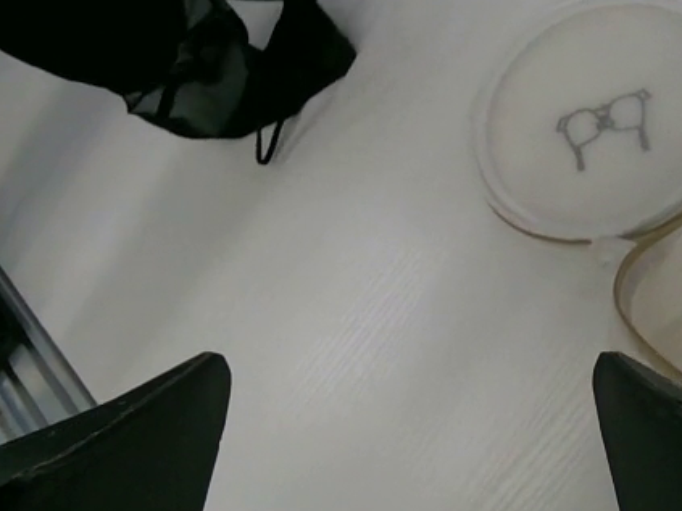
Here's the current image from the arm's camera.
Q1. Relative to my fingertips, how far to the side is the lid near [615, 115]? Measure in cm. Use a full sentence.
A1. Centering the tool tip on the lid near [615, 115] calls for a sideways translation of 11.6 centimeters right.

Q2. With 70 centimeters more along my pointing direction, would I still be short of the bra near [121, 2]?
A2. No.

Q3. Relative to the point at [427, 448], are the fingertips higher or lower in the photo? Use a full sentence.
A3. In the photo, the fingertips appear higher than the point at [427, 448].

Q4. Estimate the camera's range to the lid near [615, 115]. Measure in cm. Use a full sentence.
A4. Relative to the camera, the lid near [615, 115] sits at a depth of 37.0 centimeters.

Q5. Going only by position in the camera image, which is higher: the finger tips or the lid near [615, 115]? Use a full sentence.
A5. In the camera image, the lid near [615, 115] appears higher than the finger tips.

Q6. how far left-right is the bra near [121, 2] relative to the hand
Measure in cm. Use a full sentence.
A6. The off-center distance of the bra near [121, 2] from the gripper centerline is 17.4 centimeters left.

